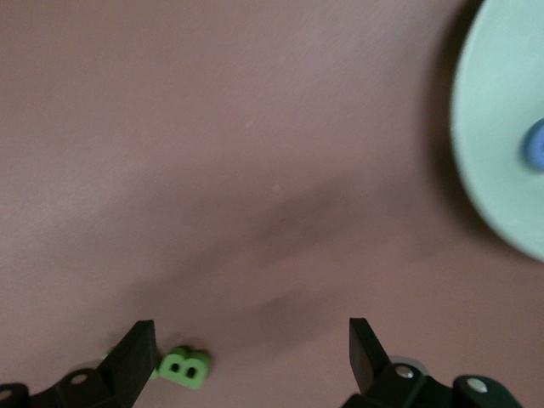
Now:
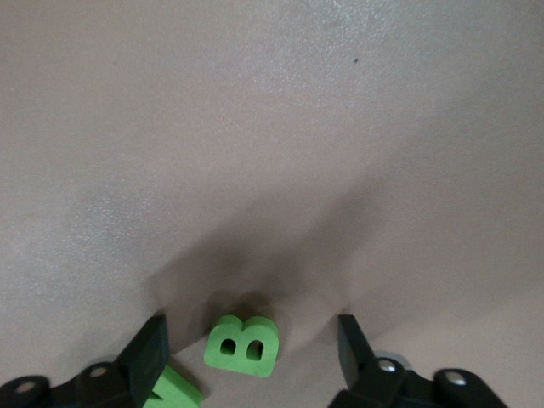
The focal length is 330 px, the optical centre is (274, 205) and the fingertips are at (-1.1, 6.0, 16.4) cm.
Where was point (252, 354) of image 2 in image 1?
[188, 375]
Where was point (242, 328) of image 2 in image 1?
[185, 358]
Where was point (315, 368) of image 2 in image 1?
[234, 385]
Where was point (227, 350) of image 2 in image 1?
[174, 369]
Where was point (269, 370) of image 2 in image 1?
[198, 385]
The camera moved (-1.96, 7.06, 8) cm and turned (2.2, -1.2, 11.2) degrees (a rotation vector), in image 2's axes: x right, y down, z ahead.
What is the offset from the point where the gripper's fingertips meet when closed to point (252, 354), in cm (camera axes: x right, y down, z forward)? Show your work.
Same point in image 1: (188, 375)
Lens distortion: small
Without the rotation = (188, 375) rotated by (-2.2, 1.2, -11.2) degrees = (230, 404)
Disparity in y = 404 − 354 = 50 px
Pixels from centre = 404 − 205 = 199 px
Depth = (focal length × move down − pixels from centre × move ahead) ÷ disparity = (330 × 7.06 − 199 × 8) ÷ 50 = (2329.8 − 1592) ÷ 50 = 737.8 ÷ 50 = 14.8 cm
Right of the camera = (x − centre x) × depth ÷ focal length = (252 − 274) × 14.8 ÷ 330 = -1.0 cm
Down from the camera = (y − centre y) × depth ÷ focal length = (354 − 205) × 14.8 ÷ 330 = 6.7 cm
From the fingertips = (right, down, depth) − fingertips = (-1.0, 6.7, 14.8) − (-1.1, 6.0, 16.4) = (0.1, 0.7, -1.6) cm
Between the fingers? yes
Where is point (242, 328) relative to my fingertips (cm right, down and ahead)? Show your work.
Same point in image 1: (185, 358)
Lens distortion: small
Without the rotation = (185, 358) rotated by (-2.2, 1.2, -11.2) degrees = (224, 387)
Disparity in y = 387 − 328 = 59 px
Pixels from centre = 387 − 205 = 182 px
Depth = (focal length × move down − pixels from centre × move ahead) ÷ disparity = (330 × 7.06 − 182 × 8) ÷ 59 = (2329.8 − 1456) ÷ 59 = 873.8 ÷ 59 = 14.8 cm
Right of the camera = (x − centre x) × depth ÷ focal length = (242 − 274) × 14.8 ÷ 330 = -1.4 cm
Down from the camera = (y − centre y) × depth ÷ focal length = (328 − 205) × 14.8 ÷ 330 = 5.5 cm
From the fingertips = (right, down, depth) − fingertips = (-1.4, 5.5, 14.8) − (-1.1, 6.0, 16.4) = (-0.3, -0.5, -1.6) cm
Between the fingers? yes
